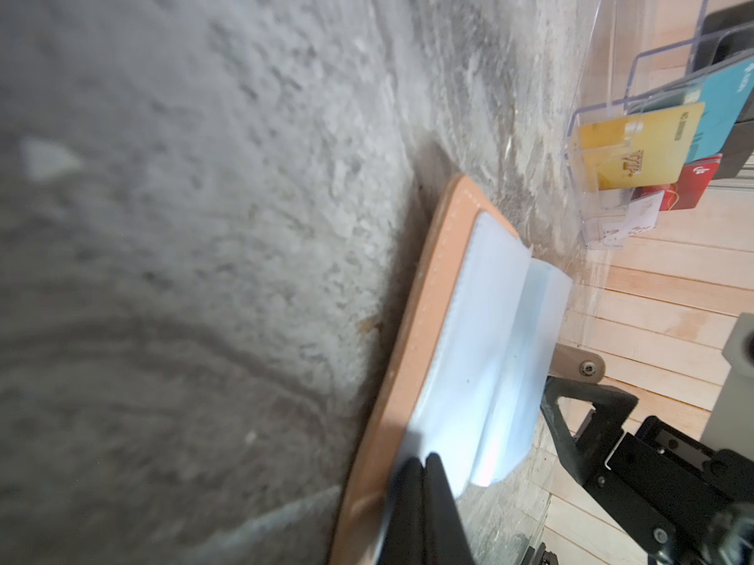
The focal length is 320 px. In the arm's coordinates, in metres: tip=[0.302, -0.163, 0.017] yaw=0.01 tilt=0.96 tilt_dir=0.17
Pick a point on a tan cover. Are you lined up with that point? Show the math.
Tan cover: at (462, 203)
Spot straight below the gripper: (402, 464)
Gap right in the image ≈ 0.011 m
Gap up in the image ≈ 0.073 m
Image right, in the arm's axes = (cos(yaw), sin(yaw)) = (cos(0.01), sin(0.01)) = (1.000, 0.010)
Image up, in the arm's axes = (-sin(yaw), cos(yaw)) = (-0.010, 1.000)
Move = gap right × image right + gap up × image up = 0.011 × (1.000, 0.010) + 0.073 × (-0.010, 1.000) = (0.010, 0.073) m
New position = tip + move = (0.302, -0.163) + (0.010, 0.073) = (0.312, -0.090) m
Distance to move = √(0.010² + 0.073²) = 0.074 m
Lined up (within 0.02 m)? 0.074 ≥ 0.02, so no
